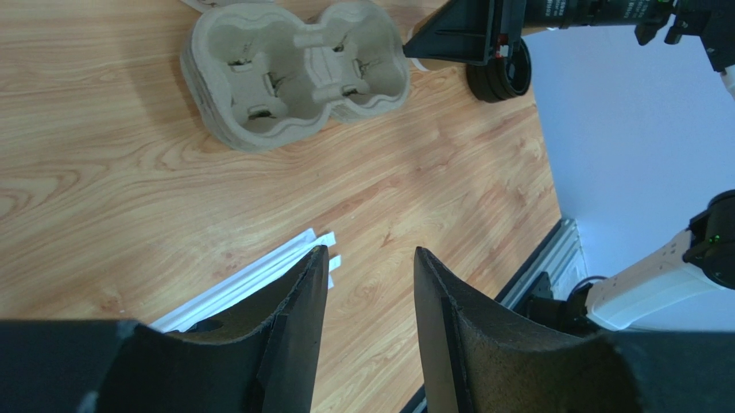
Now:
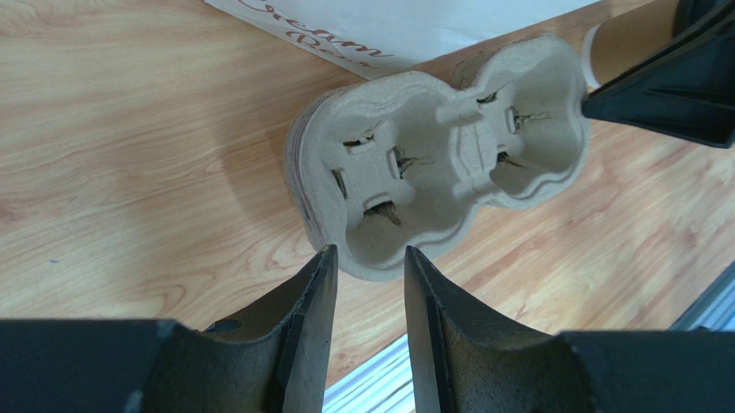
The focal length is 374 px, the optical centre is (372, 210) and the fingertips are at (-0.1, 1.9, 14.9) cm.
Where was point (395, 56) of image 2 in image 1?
out of view
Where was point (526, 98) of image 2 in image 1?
[364, 51]
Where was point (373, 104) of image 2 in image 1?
[244, 19]
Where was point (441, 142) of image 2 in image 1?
[299, 59]
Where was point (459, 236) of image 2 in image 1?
[319, 123]
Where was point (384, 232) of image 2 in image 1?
[263, 121]
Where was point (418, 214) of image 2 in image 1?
[289, 115]
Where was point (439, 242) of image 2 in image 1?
[304, 125]
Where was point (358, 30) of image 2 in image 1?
out of view
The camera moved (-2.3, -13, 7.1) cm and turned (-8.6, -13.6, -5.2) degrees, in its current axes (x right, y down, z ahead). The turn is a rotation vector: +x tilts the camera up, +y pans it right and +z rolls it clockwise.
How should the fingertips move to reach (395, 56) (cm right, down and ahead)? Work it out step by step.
In image 1: out of view, so can't triangulate
Depth by eye ≈ 19.7 cm
Right of the camera = (x - centre x) · depth / focal length = (395 - 372) · 19.7 / 374 = 1.2 cm
Down from the camera = (y - centre y) · depth / focal length = (56 - 210) · 19.7 / 374 = -8.1 cm
Offset = (right, down, depth) - fingertips = (1.2, -8.1, 19.7) - (-0.1, 1.9, 14.9) = (1.3, -10.0, 4.8) cm
Would closing now pinch that exact spot? no
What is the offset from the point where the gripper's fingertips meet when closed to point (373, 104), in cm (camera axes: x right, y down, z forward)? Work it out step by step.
In image 1: (244, 19)
Lens distortion: small
Corrected for the turn = (244, 19) rotated by (8.6, 13.6, 5.2) degrees = (351, -54)
Parallax in y = -54 - 104 = -158 px
Pixels from centre = -54 - 210 = -264 px
Depth = (focal length · move down - pixels from centre · move ahead) / parallax = (374 · (-13) - (-264) · 7.1) / (-158) = (-4862 - (-1874.4)) / (-158) = -2987.6 / (-158) = 18.9 cm
Right of the camera = (x - centre x) · depth / focal length = (373 - 372) · 18.9 / 374 = 0.1 cm
Down from the camera = (y - centre y) · depth / focal length = (104 - 210) · 18.9 / 374 = -5.4 cm
Offset = (right, down, depth) - fingertips = (0.1, -5.4, 18.9) - (-0.1, 1.9, 14.9) = (0.2, -7.3, 4.0) cm
Would closing now pinch that exact spot? no
